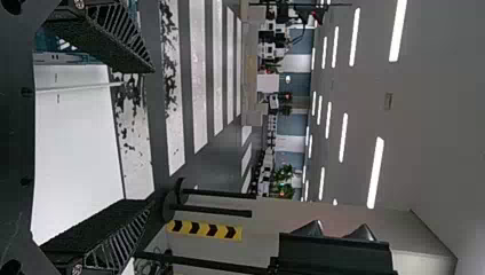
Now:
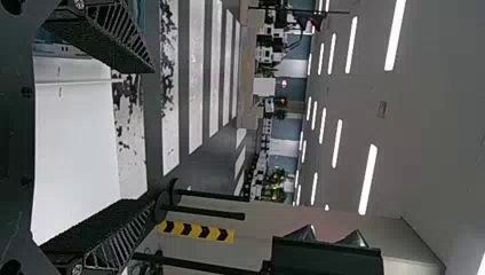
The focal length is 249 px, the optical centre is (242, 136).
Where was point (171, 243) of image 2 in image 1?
[179, 242]
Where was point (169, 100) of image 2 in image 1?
[173, 100]
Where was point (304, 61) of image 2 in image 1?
[308, 55]
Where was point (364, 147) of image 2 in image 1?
[371, 140]
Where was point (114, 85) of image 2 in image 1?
[116, 88]
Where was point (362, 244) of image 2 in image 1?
[370, 238]
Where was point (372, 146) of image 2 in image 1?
[378, 138]
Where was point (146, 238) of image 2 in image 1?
[155, 238]
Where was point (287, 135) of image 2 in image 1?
[293, 131]
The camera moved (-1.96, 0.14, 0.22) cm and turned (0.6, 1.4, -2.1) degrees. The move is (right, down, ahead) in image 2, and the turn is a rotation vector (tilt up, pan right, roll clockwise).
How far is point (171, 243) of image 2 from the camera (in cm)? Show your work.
Match in image 1: (179, 242)
Lens distortion: small
Without the rotation = (179, 242) rotated by (-0.6, -1.4, 2.1) degrees = (168, 243)
Parallax in x = 168 - 171 = -3 px, too small to triangulate
Estimated depth ~ 261.0 cm
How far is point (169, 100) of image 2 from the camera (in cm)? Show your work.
Match in image 1: (173, 100)
Lens distortion: small
Without the rotation = (173, 100) rotated by (-0.6, -1.4, 2.1) degrees = (168, 100)
Parallax in x = 168 - 169 = -1 px, too small to triangulate
Estimated depth ~ 258.2 cm
